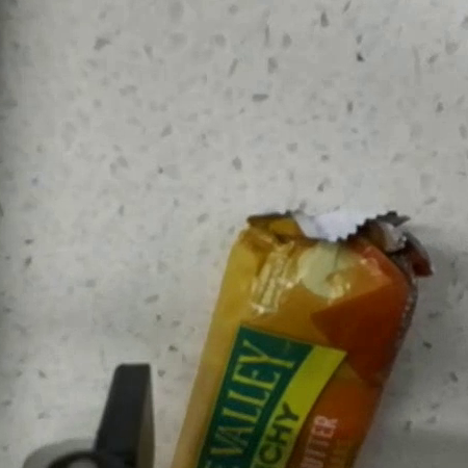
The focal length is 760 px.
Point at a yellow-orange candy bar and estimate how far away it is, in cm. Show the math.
Position in the image: (315, 301)
Edges: (208, 333), (378, 400)
Apparent span = sqrt((378 - 208)**2 + (400 - 333)**2) = 183 px
True span ~ 4.2 cm
Distance = focal length * true span / apparent span = 760 * 4.2 / 183 = 17.4 cm
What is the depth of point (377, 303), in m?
0.17
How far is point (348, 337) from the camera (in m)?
0.17
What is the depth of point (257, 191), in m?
0.18
